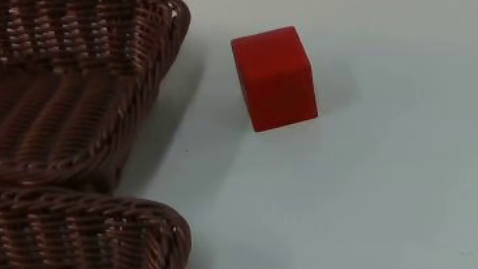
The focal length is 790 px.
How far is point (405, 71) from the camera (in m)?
0.616
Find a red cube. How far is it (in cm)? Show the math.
Pixel: (274, 79)
Opposite edges: (265, 32), (288, 124)
Size in pixels = √((288 − 265)² + (124 − 32)²) = 95 px
True size ≈ 6.8 cm
Distance from the camera = focal length × true size / size in pixels = 790 × 6.8 / 95 = 56.5 cm
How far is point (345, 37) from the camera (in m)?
0.650
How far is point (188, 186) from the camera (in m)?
0.553
